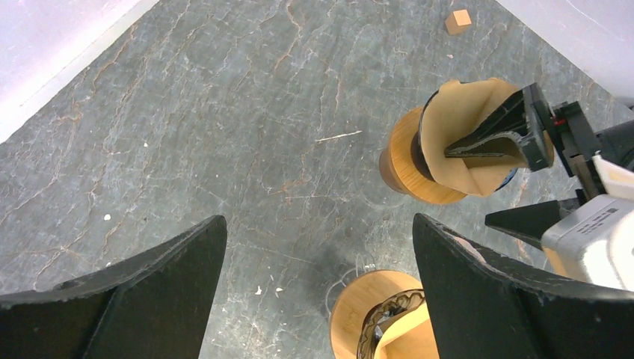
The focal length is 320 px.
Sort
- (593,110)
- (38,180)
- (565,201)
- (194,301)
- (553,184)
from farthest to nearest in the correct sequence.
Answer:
(593,110), (553,184), (38,180), (565,201), (194,301)

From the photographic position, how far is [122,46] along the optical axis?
1.386ft

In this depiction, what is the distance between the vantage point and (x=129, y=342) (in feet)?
0.241

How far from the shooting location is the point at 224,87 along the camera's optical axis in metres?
0.437

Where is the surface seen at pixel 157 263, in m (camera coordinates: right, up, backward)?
(-0.045, -0.023, -0.088)

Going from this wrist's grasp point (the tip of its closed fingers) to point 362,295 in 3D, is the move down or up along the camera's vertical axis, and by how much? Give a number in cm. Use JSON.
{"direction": "down", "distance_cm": 9.9}

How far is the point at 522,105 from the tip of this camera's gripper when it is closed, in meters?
0.184

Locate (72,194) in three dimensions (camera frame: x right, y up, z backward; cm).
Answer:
(-29.9, -1.6, -38.3)

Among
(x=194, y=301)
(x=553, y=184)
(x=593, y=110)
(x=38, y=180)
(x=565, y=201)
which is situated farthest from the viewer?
(x=593, y=110)

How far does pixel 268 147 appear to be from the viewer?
1.427ft

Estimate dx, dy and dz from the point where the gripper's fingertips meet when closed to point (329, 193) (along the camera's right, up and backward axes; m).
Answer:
(0.012, 0.001, -0.290)

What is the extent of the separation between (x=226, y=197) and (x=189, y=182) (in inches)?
1.98

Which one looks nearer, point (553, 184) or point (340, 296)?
point (340, 296)

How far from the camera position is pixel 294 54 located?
1.521 feet

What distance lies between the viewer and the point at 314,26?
477 millimetres

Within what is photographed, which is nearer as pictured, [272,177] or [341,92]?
[272,177]

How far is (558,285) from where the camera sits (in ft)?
0.226

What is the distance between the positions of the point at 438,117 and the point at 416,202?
209mm

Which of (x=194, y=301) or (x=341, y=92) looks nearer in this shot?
(x=194, y=301)

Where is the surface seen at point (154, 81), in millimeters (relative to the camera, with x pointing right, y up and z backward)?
(-220, 129, -422)

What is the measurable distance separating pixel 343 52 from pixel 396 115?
0.122m

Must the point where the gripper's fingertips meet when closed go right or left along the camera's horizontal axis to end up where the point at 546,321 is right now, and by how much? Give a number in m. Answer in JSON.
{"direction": "right", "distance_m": 0.044}

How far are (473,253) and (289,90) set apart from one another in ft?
1.307

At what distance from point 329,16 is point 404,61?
132 mm

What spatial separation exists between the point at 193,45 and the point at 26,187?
0.265 m

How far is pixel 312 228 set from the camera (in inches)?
16.83

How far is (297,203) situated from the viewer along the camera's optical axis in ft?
1.409
